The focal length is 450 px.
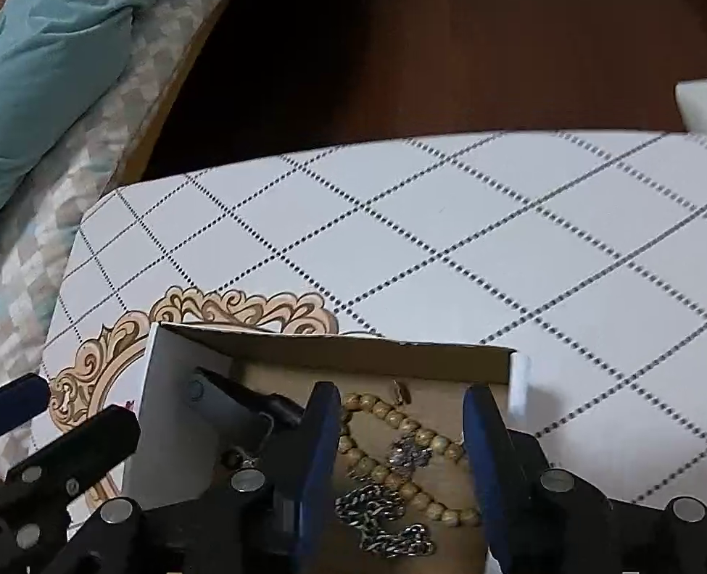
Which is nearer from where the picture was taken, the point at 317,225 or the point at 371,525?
the point at 371,525

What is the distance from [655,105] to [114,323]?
96.4 cm

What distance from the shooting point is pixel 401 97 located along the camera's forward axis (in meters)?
0.907

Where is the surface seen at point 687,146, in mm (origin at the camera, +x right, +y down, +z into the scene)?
(212, -91, 217)

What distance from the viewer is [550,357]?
21.0 cm

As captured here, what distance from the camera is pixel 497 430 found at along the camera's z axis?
9.5 centimetres

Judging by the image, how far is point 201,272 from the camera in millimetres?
312

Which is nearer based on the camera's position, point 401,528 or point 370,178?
point 401,528

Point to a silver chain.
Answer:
(374, 504)

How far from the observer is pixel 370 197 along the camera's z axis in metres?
0.283

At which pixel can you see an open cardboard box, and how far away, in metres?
(154, 420), 0.209 metres

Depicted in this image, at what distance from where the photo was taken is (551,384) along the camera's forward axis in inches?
8.10

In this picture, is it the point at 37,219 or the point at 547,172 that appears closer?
the point at 547,172

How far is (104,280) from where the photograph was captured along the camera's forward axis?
35.3 centimetres

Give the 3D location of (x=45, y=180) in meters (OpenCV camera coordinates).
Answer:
(-0.372, -0.122, 0.430)

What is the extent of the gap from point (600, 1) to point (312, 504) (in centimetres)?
123.8

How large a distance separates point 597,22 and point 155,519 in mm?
1174

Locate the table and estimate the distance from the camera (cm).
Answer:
[477,239], 24.8 cm

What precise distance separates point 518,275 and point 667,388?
0.103 m

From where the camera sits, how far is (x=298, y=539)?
2.84 inches

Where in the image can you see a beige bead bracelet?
(409, 425)

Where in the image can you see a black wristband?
[244,397]
